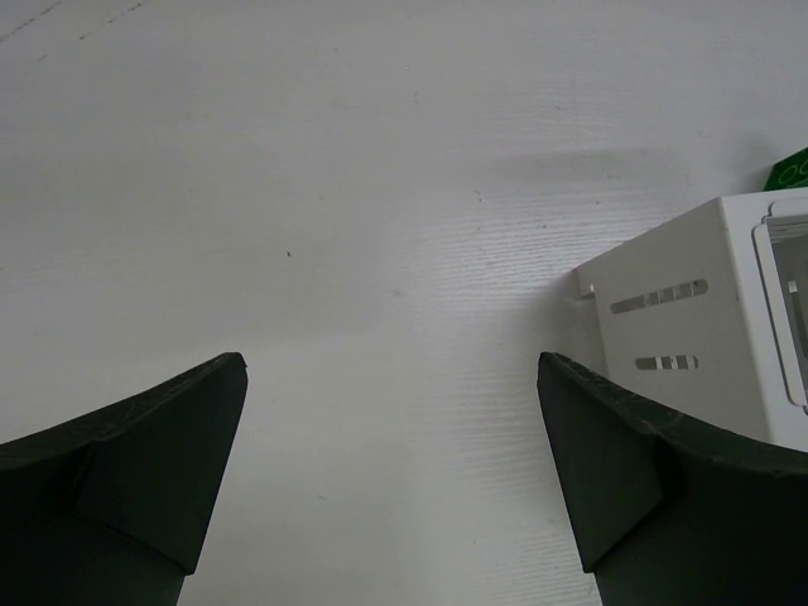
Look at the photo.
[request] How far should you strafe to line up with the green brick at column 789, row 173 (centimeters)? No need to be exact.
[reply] Around 26 centimeters right.
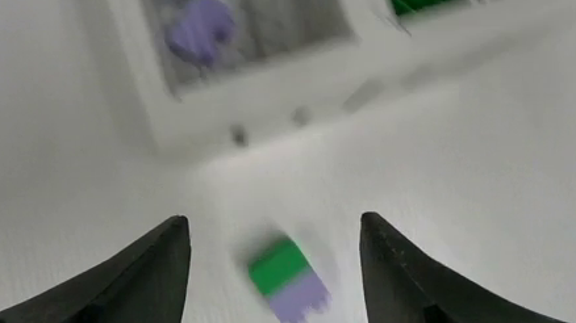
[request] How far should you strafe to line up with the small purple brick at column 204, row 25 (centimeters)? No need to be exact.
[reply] Around 4 centimeters left.
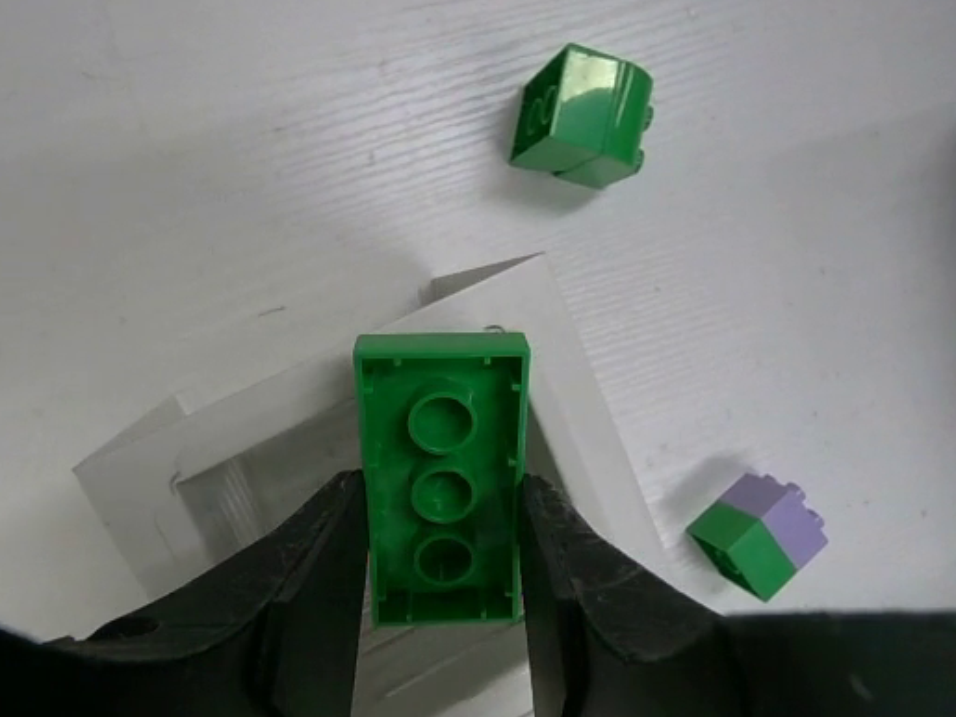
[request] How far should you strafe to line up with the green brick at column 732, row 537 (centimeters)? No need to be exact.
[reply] Around 11 centimeters right.
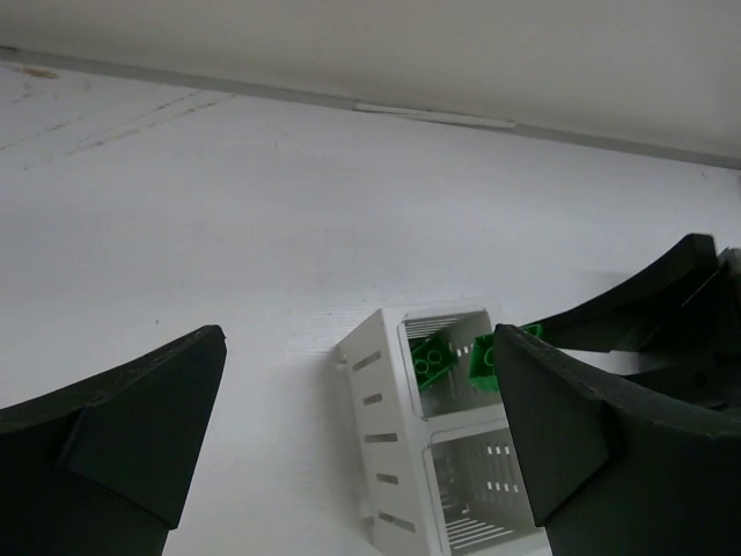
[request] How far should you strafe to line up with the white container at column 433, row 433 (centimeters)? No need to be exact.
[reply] Around 5 centimeters right.
